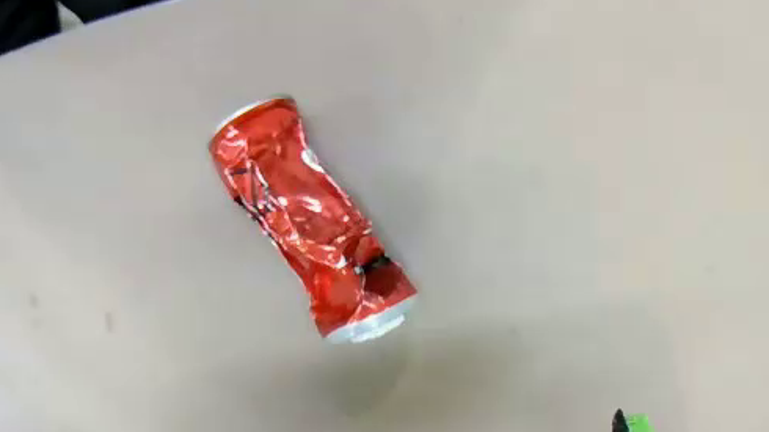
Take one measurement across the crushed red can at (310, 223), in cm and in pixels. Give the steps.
Actual span ≈ 12.5 cm
Edge pixels: (238, 113), (383, 334)
Apparent span = sqrt((383 - 238)^2 + (334 - 113)^2) = 264 px
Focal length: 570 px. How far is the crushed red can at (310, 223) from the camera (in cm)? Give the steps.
Distance = focal length * actual span / apparent span = 570 * 12.5 / 264 = 27.0 cm
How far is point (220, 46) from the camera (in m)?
0.296
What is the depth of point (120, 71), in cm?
29.1
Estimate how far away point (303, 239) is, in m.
0.261
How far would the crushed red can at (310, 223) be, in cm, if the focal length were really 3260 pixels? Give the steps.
Distance = focal length * actual span / apparent span = 3260 * 12.5 / 264 = 154.4 cm
